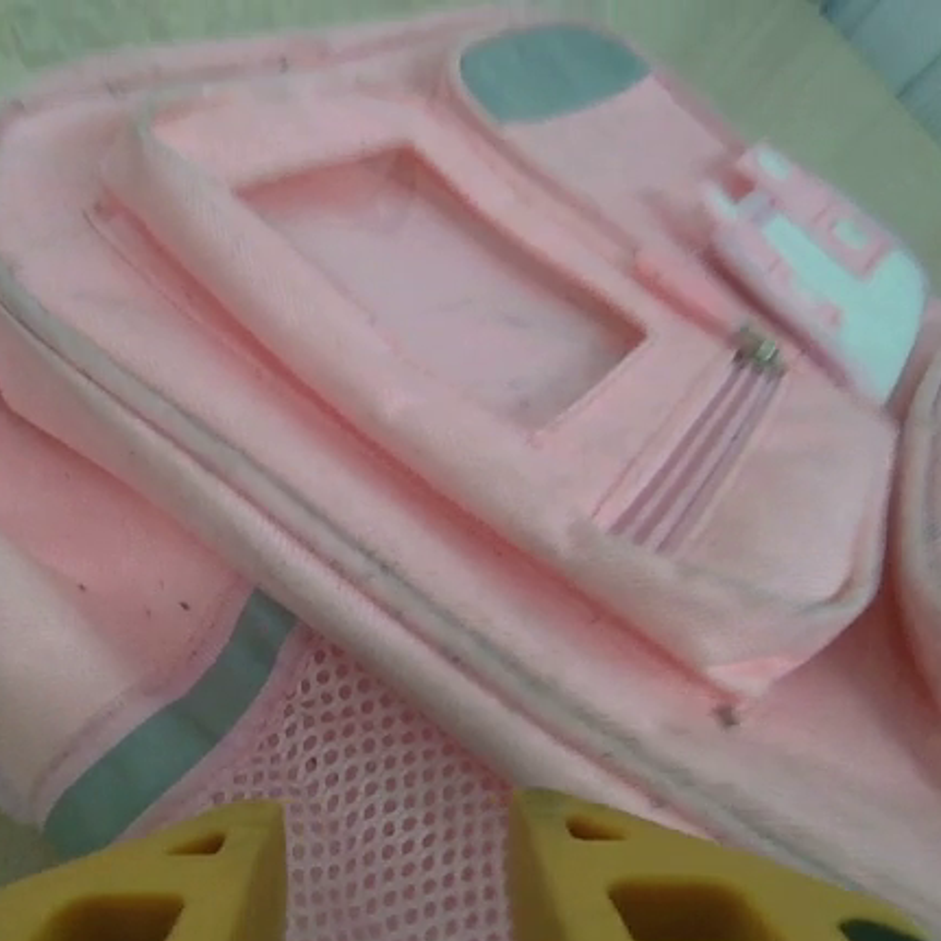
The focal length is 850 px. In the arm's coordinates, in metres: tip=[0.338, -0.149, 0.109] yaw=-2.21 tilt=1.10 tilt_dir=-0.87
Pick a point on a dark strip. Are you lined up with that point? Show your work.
Dark strip: at (169, 743)
Going straight down, the gripper lands at: (301, 878)
Offset right in the picture ≈ -0.021 m
Offset up in the picture ≈ 0.016 m
Picture right, in the arm's axes = (cos(yaw), sin(yaw)) = (cos(-2.21), sin(-2.21)) = (-0.597, -0.803)
Picture up, in the arm's axes = (-sin(yaw), cos(yaw)) = (0.803, -0.597)
Move = offset right × picture right + offset up × picture up = -0.021 × (-0.597, -0.803) + 0.016 × (0.803, -0.597) = (0.025, 0.007) m
Target = tip + move = (0.338, -0.149) + (0.025, 0.007) = (0.363, -0.142) m
Distance to move = √(0.025² + 0.007²) = 0.026 m
Lined up (within 0.02 m)? 0.026 ≥ 0.02, so no
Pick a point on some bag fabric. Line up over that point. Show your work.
Bag fabric: at (38, 459)
Going straight down, the gripper lands at: (301, 878)
Offset right in the picture ≈ -0.047 m
Offset up in the picture ≈ 0.060 m
Picture right, in the arm's axes = (cos(yaw), sin(yaw)) = (cos(-2.21), sin(-2.21)) = (-0.597, -0.803)
Picture up, in the arm's axes = (-sin(yaw), cos(yaw)) = (0.803, -0.597)
Move = offset right × picture right + offset up × picture up = -0.047 × (-0.597, -0.803) + 0.060 × (0.803, -0.597) = (0.076, 0.002) m
Target = tip + move = (0.338, -0.149) + (0.076, 0.002) = (0.414, -0.147) m
Distance to move = √(0.076² + 0.002²) = 0.076 m
Already lined up (within 0.02 m)? 0.076 ≥ 0.02, so no
